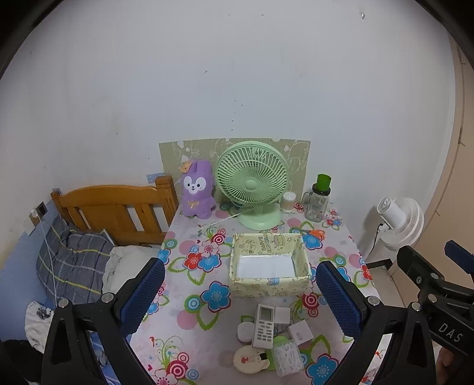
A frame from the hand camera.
Real-world size check: the small white box at (300, 333) or the green desk fan, which is smaller?

small white box

Which horizontal direction in the frame leads the pale yellow box at (259, 243) to the wooden bed headboard at (102, 205)?

left

How do I get the wooden bed headboard at (102, 205) to the location of the green desk fan at (251, 170)? Answer in camera directions: left/right, up/down, forward/back. (in cm)

76.2 right, then 8.7 up, then 29.6 back

Up or down in the image: which way must the pale yellow box at (259, 243) move to reach the green desk fan?

up

Given the small white box at (300, 333), is the green desk fan down or up from it in the picture?

up

For the wooden bed headboard at (102, 205) to end up at the small white box at (300, 333), does it shift right or left?

right

